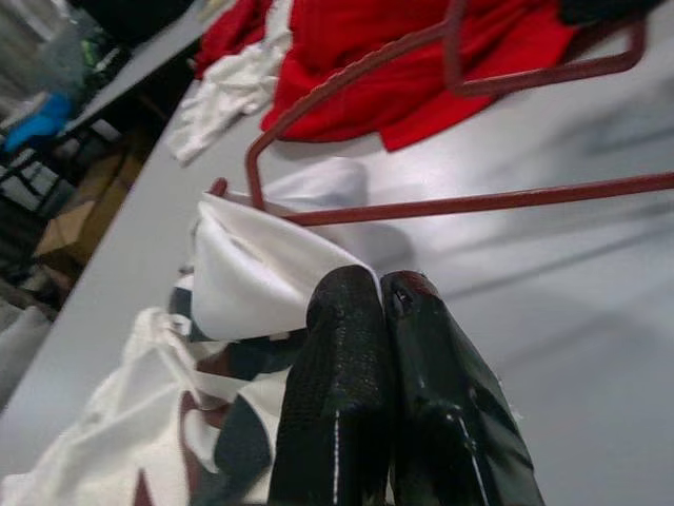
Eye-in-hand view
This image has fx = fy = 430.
> The spot at pixel (202,256) vs the spot at pixel (200,413), which is nearer the lens? Reply in plain English.
It's the spot at pixel (202,256).
> Please compute the straight-line distance between the spot at pixel (463,231) and the spot at pixel (202,256). Measure in millimetres. Reply in plain English.
Straight line: 163 millimeters.
> the spot at pixel (326,174) further than 200 millimeters from cam
(yes/no)
yes
> Give me the range from the camera to the spot at pixel (372,330). Measure in millimetres. Reply in plain English.
Maybe 70 millimeters.
